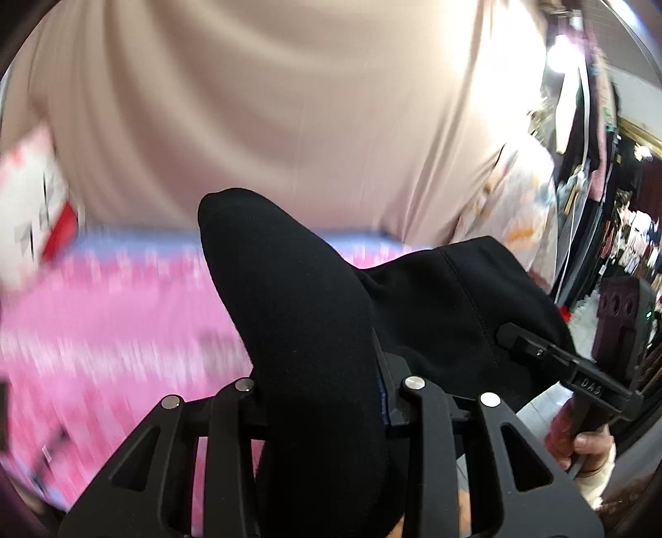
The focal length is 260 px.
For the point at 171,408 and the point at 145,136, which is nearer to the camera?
the point at 171,408

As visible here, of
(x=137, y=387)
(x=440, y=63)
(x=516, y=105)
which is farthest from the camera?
(x=516, y=105)

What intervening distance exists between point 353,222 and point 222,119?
0.463 m

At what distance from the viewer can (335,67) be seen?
40.5 cm

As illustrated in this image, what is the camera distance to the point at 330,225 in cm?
73.4

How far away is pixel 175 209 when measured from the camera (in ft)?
1.834

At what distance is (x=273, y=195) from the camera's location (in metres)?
0.573

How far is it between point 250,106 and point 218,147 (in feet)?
0.356

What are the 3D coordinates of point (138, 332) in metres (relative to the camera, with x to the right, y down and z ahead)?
(-0.342, 0.114, 0.353)

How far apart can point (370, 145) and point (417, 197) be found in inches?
10.56

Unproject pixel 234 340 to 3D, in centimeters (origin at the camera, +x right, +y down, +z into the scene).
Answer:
(-16.6, 12.4, 41.3)

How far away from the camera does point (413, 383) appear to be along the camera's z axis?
0.079 meters

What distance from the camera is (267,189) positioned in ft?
1.831

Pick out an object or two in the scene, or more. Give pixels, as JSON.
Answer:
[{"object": "black pants", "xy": [315, 315]}]

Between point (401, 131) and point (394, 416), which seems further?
point (401, 131)

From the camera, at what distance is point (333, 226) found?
2.446ft

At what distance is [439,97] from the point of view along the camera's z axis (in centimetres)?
51.8

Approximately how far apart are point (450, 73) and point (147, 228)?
3.047 ft
